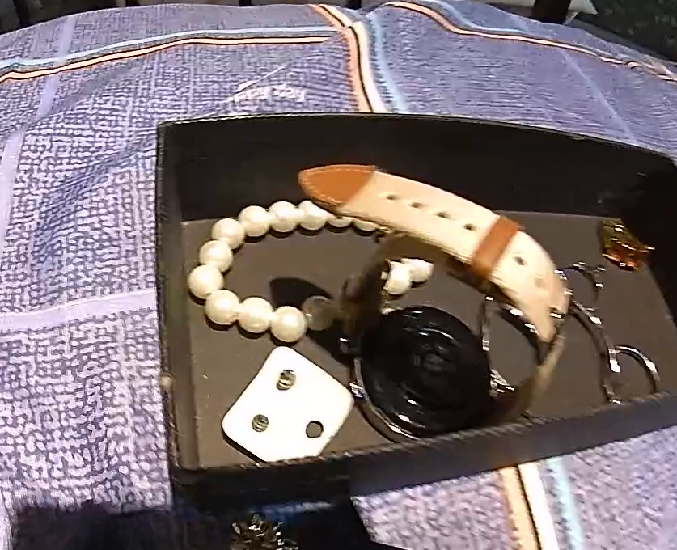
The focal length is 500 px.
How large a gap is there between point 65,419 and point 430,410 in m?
0.10

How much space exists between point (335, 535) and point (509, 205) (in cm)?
13.7

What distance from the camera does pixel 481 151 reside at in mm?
160

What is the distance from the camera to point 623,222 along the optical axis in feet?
0.68

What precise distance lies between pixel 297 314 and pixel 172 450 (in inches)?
2.57

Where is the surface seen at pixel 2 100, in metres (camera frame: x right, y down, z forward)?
(-0.150, -0.093, 0.187)

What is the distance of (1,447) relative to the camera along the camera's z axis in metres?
0.10

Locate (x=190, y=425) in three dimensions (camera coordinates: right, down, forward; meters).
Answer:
(-0.034, 0.034, 0.107)

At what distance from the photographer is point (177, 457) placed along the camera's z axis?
78 mm

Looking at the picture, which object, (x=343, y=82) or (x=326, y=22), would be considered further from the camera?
(x=326, y=22)

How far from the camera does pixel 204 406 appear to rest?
0.12m

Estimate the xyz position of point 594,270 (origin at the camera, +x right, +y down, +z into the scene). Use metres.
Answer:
(0.105, -0.007, 0.184)

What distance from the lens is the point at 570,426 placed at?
103 mm

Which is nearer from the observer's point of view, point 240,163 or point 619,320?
point 240,163

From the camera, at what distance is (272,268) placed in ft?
0.50

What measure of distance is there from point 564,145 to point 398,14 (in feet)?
0.44

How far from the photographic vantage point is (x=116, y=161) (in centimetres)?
16.8

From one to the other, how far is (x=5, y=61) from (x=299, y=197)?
18.9cm

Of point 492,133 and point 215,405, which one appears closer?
point 215,405

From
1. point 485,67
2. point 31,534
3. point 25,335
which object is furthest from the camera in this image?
point 485,67

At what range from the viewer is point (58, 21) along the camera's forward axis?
0.787 feet

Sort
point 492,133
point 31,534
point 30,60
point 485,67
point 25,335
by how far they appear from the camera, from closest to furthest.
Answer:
point 31,534, point 25,335, point 492,133, point 30,60, point 485,67

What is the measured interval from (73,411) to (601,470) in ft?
0.53
